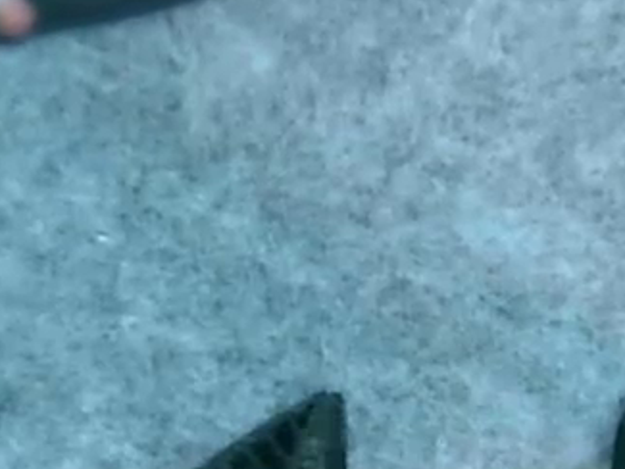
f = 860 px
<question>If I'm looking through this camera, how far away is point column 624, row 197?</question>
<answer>The depth is 10.9 centimetres.</answer>
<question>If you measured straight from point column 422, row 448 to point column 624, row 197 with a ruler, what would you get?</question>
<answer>Somewhere around 4.3 centimetres.</answer>
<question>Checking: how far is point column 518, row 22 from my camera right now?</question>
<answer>10.8 centimetres.</answer>
